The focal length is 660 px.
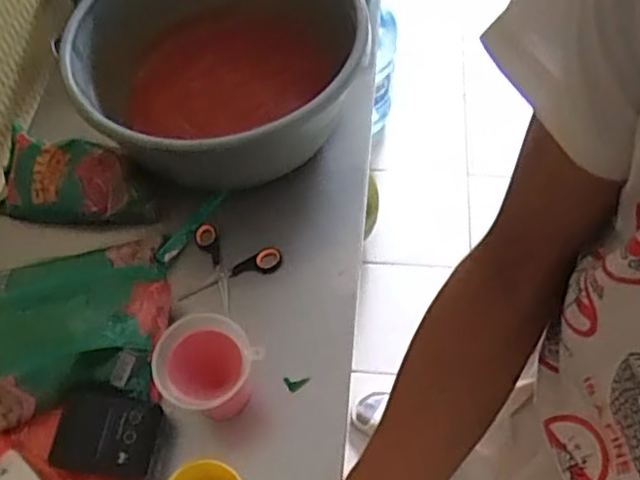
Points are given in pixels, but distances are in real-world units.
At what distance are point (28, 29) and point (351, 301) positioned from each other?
664mm

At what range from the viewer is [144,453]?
67.7 centimetres

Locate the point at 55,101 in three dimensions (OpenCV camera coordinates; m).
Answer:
(-0.440, -0.229, 1.086)

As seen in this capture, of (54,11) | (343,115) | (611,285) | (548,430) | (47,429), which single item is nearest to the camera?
(611,285)

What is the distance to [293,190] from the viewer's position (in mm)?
890

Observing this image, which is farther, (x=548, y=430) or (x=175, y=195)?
(x=175, y=195)

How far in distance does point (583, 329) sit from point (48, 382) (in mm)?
554

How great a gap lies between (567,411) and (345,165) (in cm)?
51.4

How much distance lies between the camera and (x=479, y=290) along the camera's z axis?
0.463 m

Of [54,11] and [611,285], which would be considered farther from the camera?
[54,11]

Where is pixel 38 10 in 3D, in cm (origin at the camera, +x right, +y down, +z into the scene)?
(-44.3, -36.2, 102.8)

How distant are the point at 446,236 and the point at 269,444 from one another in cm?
133.1

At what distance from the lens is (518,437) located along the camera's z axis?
22.50 inches

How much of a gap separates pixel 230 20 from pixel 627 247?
0.852m

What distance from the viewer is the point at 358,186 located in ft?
2.994

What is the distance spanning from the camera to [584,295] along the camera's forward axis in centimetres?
39.3

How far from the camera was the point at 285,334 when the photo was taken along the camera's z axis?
78.4 centimetres

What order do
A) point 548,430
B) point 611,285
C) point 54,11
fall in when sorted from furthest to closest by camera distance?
point 54,11 > point 548,430 > point 611,285

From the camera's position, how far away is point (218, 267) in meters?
0.826

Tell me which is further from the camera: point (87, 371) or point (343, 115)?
point (343, 115)

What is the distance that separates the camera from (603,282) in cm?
37.1

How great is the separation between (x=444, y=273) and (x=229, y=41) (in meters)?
1.047

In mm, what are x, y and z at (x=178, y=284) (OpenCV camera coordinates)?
(-178, 56, 822)
